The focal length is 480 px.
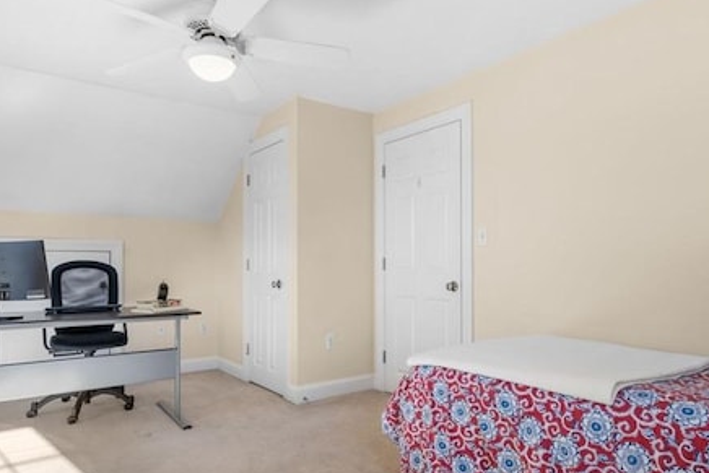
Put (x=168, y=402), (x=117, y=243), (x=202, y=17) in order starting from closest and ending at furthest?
1. (x=202, y=17)
2. (x=168, y=402)
3. (x=117, y=243)

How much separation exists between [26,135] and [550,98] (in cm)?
367

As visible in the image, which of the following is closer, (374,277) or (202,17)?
(202,17)

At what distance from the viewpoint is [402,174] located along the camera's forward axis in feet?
12.5

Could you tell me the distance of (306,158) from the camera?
3745mm

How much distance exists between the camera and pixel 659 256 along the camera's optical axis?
242 centimetres

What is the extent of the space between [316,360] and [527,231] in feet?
5.97

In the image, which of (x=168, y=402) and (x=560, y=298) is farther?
(x=168, y=402)

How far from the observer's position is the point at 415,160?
3.73 metres

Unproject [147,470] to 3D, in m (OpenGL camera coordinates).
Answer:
(-1.07, -1.21, -2.36)

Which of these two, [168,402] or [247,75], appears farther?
[168,402]

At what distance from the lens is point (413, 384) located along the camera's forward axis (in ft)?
6.98

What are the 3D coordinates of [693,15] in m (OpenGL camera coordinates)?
(1.58, 1.03, -2.36)

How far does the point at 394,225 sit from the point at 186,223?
2180 millimetres

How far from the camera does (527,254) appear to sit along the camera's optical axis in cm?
297

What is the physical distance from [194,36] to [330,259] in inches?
78.6

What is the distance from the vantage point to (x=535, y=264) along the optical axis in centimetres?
292

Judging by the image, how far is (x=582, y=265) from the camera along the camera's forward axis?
106 inches

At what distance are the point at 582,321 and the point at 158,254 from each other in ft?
12.0

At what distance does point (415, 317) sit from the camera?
365cm

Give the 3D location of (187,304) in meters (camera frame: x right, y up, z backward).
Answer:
(-1.67, -0.69, -4.67)

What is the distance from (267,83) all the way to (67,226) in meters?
2.23

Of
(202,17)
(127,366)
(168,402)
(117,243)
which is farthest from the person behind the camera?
(117,243)
